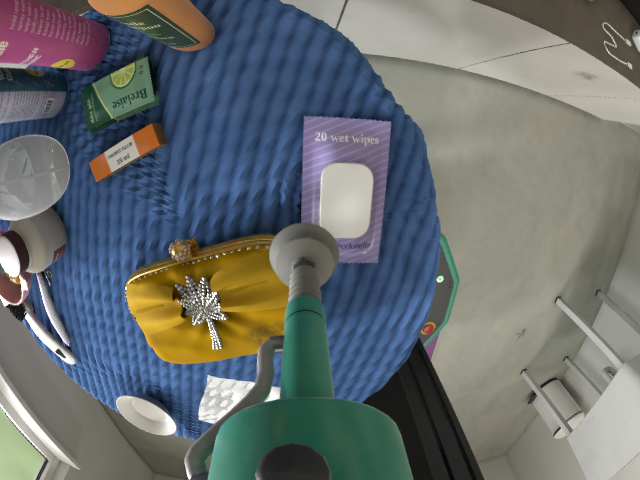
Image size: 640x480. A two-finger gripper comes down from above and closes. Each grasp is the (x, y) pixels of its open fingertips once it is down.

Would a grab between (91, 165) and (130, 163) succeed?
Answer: No

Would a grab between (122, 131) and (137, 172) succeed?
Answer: Yes

